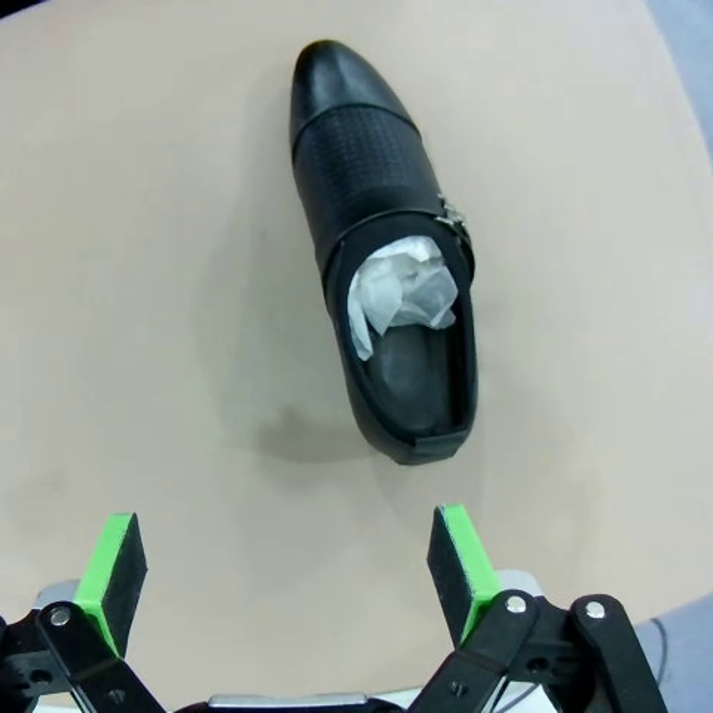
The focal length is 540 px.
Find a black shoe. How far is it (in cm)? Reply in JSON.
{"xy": [366, 184], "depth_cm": 27.1}
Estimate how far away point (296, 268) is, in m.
0.347
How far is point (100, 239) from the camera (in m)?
0.356
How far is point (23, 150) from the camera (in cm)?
36.0
